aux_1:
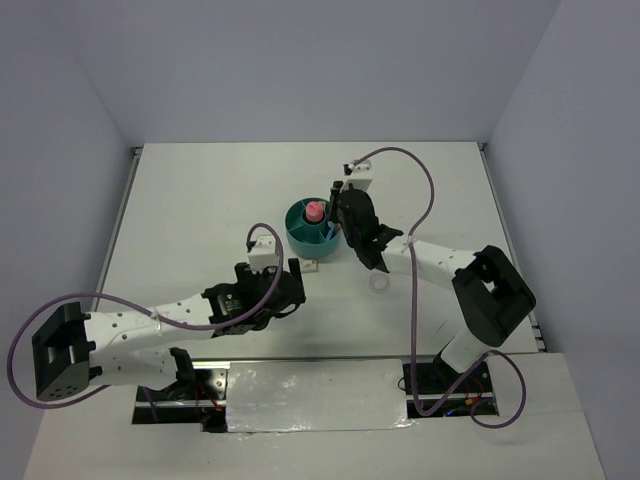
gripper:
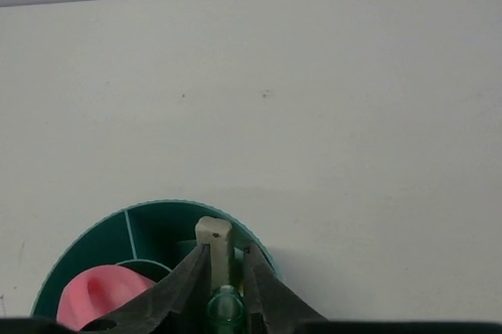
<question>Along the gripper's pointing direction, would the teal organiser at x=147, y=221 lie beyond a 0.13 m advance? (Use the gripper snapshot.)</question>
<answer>No.</answer>
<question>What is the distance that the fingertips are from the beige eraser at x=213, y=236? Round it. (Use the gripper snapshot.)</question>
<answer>Distance is 0.08 m.</answer>
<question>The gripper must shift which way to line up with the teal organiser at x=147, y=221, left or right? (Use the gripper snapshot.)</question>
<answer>Left, that's it.</answer>
